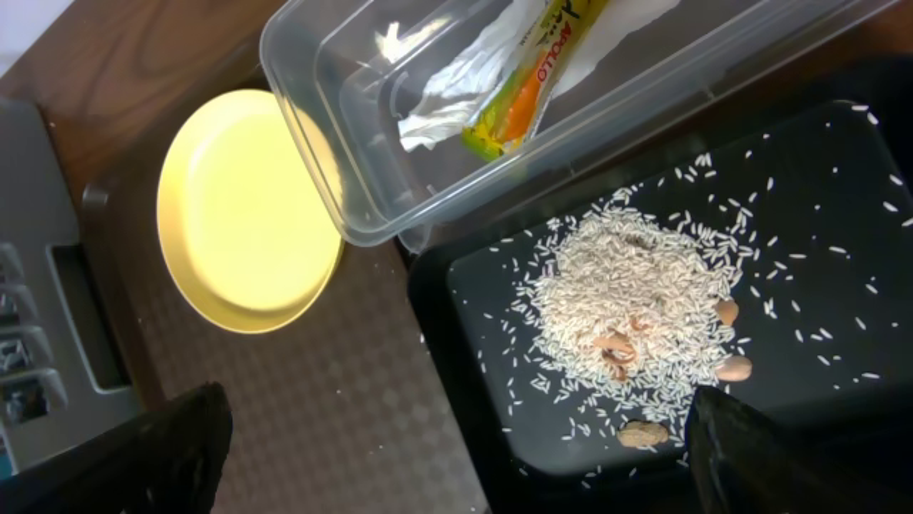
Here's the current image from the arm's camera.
Robot, how far are your fingertips from the glossy yellow plate at <248, 236>?
A: 65 cm
B: 33 cm
B: 33 cm
Do you know how far the fingertips are from the black tray at <825, 140>?
A: 251 cm
B: 117 cm
C: 25 cm
D: 55 cm
C: 25 cm
